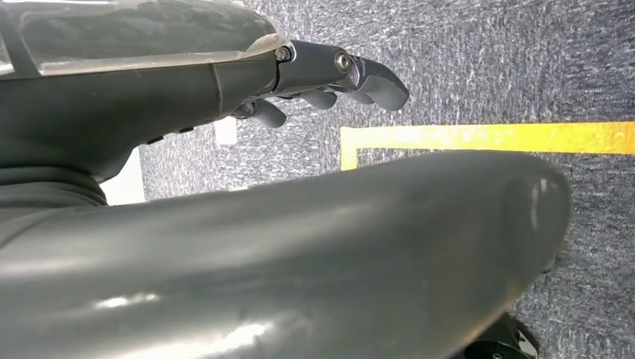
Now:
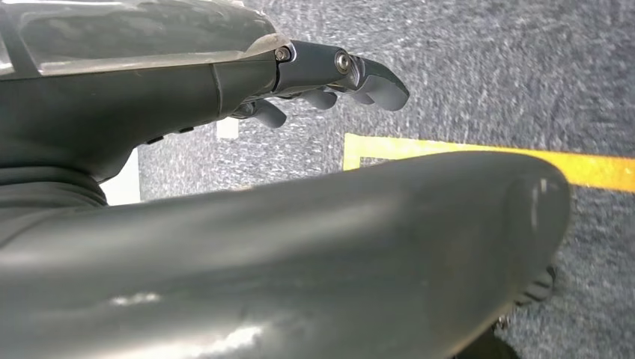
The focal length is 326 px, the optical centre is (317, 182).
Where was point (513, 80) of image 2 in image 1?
[498, 57]
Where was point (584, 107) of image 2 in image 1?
[570, 75]
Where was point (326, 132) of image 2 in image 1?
[322, 128]
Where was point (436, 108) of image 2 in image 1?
[427, 93]
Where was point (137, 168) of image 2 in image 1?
[142, 183]
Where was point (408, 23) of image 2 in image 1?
[392, 13]
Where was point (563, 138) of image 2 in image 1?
[552, 108]
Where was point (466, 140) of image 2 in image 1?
[458, 120]
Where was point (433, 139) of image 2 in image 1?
[426, 123]
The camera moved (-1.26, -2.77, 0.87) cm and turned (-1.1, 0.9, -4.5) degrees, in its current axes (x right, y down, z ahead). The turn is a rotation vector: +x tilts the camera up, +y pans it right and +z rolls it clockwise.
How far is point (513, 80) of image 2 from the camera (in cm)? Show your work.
Same point in image 1: (498, 57)
Lens distortion: small
With the camera's turn undone = (498, 57) rotated by (1.1, -0.9, 4.5) degrees = (502, 65)
Parallax in y = 65 - 80 = -15 px
Pixels from centre = 65 - 182 = -117 px
Depth = (focal length · move down - pixels from centre · move ahead) / parallax = (326 · (-2.77) - (-117) · 0.87) / (-15) = (-903.02 - (-101.79)) / (-15) = -801.23 / (-15) = 53.4 cm
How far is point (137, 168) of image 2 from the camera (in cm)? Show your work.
Same point in image 1: (142, 183)
Lens distortion: small
With the camera's turn undone = (142, 183) rotated by (1.1, -0.9, 4.5) degrees = (136, 163)
Parallax in y = 163 - 168 = -5 px, too small to triangulate
Depth ≈ 160.3 cm
